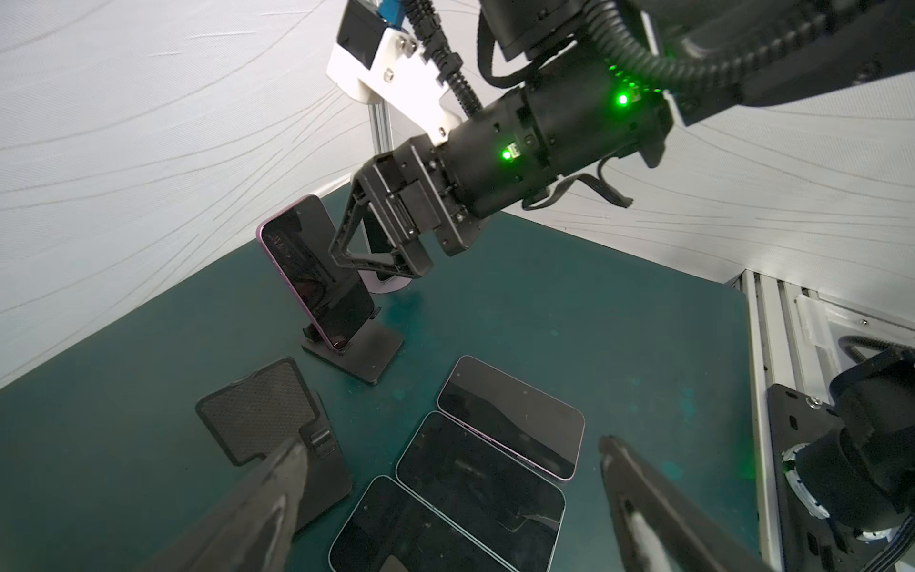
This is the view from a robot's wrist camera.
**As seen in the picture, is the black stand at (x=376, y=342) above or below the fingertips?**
Above

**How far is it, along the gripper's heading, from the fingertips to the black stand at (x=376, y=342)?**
Around 261 millimetres

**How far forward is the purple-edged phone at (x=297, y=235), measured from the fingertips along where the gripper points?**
Around 224 millimetres

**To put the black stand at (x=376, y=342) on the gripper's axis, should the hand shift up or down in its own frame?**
Down

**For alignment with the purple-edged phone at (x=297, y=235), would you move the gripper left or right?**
Left

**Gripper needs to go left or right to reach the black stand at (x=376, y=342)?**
Left

